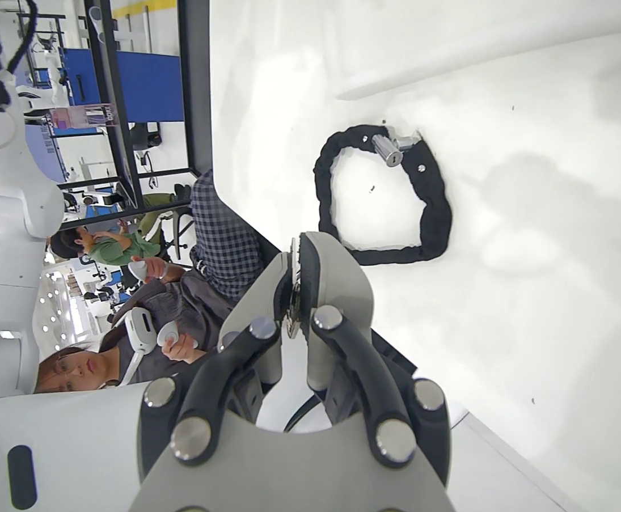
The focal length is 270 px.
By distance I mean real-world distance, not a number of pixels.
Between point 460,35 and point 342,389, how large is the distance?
289 millimetres

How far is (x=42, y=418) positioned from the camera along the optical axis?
12.08 inches

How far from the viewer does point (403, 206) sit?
34.4 centimetres

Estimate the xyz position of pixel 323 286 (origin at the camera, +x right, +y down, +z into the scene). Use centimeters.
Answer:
(0.4, 1.0, 8.8)

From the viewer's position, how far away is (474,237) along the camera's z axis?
29.1 centimetres

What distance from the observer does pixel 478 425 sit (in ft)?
3.387

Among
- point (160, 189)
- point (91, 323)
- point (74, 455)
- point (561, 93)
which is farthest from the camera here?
point (91, 323)

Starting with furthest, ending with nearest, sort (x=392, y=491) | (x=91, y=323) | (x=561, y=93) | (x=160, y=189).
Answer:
(x=91, y=323), (x=160, y=189), (x=561, y=93), (x=392, y=491)

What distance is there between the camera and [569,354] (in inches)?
9.90

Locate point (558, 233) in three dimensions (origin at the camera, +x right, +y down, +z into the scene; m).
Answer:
(0.222, -0.019, 0.234)

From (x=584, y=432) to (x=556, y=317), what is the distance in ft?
0.422

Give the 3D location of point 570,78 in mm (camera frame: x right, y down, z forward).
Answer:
(206, -141, 197)

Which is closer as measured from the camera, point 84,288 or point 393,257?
point 393,257

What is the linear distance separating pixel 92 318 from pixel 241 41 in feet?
18.350

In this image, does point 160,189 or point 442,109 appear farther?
point 160,189

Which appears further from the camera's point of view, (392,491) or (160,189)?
(160,189)

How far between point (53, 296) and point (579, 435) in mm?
6027

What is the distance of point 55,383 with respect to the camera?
27.74 inches

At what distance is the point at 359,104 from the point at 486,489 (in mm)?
1549

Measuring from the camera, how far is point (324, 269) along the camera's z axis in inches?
3.51

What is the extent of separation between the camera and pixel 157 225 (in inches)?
88.09

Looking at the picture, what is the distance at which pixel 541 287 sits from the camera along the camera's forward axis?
0.840ft

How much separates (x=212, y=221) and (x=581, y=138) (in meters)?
0.758
